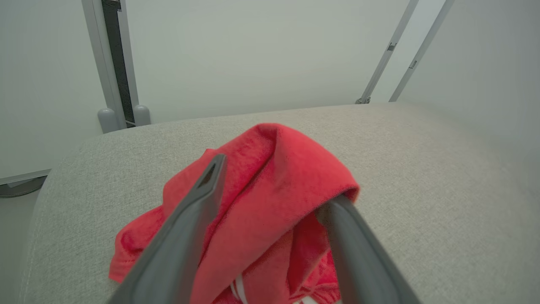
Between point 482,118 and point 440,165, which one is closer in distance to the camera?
point 440,165

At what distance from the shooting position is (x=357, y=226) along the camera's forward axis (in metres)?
0.07

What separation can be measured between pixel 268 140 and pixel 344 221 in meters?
0.06

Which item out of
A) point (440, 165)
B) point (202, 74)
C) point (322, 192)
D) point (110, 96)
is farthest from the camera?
point (202, 74)

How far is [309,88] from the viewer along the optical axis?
2.833 feet

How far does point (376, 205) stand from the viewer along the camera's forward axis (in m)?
0.26

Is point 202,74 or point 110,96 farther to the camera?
point 202,74

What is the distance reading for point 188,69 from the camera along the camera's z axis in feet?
1.87

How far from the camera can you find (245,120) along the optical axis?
1.317ft

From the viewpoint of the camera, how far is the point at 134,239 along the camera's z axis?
0.16 meters

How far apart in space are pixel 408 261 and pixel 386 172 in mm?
141

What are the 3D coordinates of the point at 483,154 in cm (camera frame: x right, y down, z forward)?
(51.6, 0.9, 46.7)

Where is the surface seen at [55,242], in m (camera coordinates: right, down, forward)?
(-0.193, 0.083, 0.177)

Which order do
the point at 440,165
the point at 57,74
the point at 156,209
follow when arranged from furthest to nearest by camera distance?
the point at 57,74, the point at 440,165, the point at 156,209

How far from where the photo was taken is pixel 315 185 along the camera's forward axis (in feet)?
0.27

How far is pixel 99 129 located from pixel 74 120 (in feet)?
0.19

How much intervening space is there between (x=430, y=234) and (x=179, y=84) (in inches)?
24.87

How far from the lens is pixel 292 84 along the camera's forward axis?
31.46 inches

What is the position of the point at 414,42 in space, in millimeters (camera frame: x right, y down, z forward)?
(640, -473, 866)

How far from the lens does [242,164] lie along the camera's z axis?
116 millimetres

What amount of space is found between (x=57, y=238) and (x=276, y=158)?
0.740 feet

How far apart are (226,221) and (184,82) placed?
572mm

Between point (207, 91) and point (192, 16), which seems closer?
point (192, 16)
